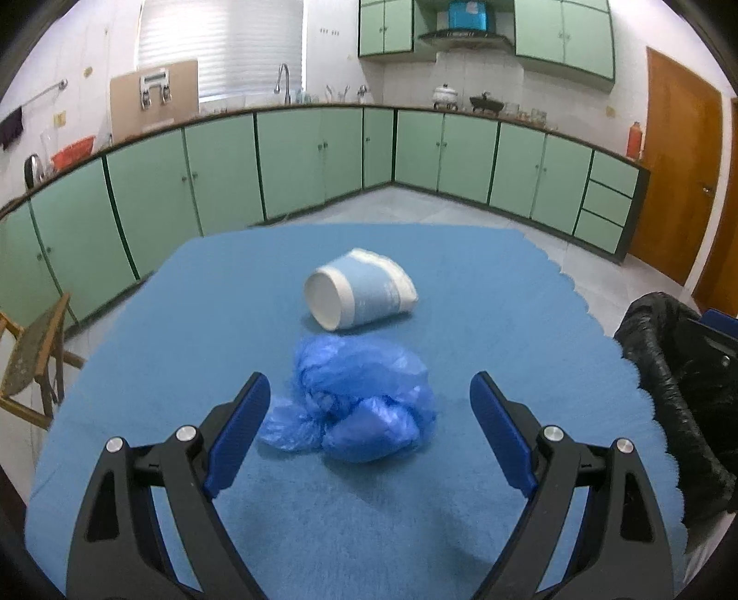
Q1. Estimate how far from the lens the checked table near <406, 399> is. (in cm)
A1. not in frame

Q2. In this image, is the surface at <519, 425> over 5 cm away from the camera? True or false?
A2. true

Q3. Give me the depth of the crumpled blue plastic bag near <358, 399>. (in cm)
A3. 14.8 cm

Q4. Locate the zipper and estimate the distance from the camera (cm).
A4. can't see any zipper

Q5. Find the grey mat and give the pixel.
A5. grey mat not found

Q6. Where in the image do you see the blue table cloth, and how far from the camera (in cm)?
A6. <508, 300>, 27.2 cm

